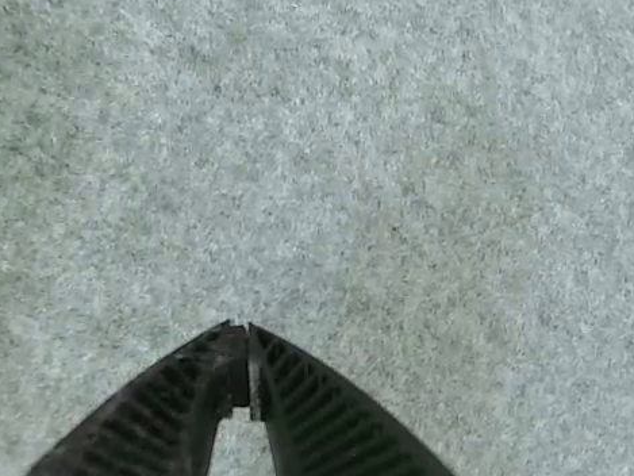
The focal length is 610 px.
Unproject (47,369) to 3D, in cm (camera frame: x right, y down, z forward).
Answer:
(-8.9, 4.3, 19.8)

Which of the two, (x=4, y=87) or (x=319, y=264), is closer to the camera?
(x=4, y=87)

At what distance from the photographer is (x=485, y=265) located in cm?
27.7

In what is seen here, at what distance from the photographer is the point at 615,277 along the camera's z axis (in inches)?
12.25

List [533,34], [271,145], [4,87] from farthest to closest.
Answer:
[533,34], [271,145], [4,87]

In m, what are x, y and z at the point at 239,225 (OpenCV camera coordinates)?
(-0.029, -0.005, 0.228)

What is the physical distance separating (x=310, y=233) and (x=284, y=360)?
0.12 metres

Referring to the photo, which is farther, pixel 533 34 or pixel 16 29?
pixel 533 34

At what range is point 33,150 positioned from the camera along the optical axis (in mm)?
199

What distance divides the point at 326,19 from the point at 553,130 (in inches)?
4.87

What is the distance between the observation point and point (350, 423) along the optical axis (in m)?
0.10

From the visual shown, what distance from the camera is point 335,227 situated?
24.5 cm

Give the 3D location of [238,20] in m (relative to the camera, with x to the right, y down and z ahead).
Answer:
(-0.029, -0.081, 0.230)

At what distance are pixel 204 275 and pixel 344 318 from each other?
0.06m

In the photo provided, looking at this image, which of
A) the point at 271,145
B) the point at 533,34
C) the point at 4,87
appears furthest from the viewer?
the point at 533,34

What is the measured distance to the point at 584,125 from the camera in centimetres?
30.6

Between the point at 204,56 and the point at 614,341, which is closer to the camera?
the point at 204,56

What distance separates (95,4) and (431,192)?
0.492 ft

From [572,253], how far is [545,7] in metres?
0.12

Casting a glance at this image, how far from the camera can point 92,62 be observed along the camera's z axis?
0.21 meters

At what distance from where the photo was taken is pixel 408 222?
26.0 cm

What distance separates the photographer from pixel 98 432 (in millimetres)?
94

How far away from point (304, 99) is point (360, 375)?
0.368 ft
